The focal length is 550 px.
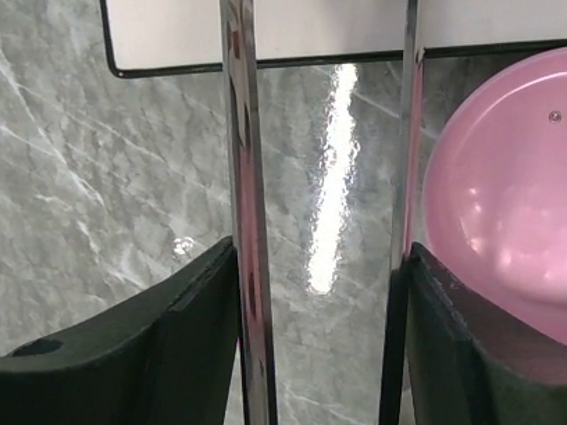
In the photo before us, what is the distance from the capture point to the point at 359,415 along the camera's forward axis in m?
0.284

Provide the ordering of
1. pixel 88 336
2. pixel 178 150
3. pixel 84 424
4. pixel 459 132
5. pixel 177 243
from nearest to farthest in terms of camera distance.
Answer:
pixel 84 424
pixel 88 336
pixel 459 132
pixel 178 150
pixel 177 243

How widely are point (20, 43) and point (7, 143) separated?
51 mm

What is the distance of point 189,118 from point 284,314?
0.342ft

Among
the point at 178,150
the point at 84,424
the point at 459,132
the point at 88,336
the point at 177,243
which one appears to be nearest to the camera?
the point at 84,424

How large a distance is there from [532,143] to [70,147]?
206mm

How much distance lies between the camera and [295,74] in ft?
0.722

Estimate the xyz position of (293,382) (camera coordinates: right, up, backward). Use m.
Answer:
(0.006, -0.088, -0.287)

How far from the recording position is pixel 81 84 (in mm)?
250

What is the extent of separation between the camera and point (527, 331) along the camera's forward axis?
0.277 ft

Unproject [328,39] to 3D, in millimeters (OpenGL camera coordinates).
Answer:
(16, 63, -193)

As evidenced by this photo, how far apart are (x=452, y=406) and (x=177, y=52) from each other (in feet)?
0.550

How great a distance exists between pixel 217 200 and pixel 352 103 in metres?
0.079

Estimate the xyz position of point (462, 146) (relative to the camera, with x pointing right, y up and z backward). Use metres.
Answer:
(0.067, 0.025, -0.197)

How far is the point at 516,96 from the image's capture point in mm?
189

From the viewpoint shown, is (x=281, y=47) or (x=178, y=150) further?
(x=178, y=150)

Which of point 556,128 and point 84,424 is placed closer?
point 84,424

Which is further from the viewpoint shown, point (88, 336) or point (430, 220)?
point (430, 220)

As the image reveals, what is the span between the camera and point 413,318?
0.119m

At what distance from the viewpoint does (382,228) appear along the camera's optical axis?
237mm

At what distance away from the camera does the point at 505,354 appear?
0.072m

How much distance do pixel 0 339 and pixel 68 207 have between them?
10.8 centimetres

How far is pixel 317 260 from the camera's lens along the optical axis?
9.96 inches
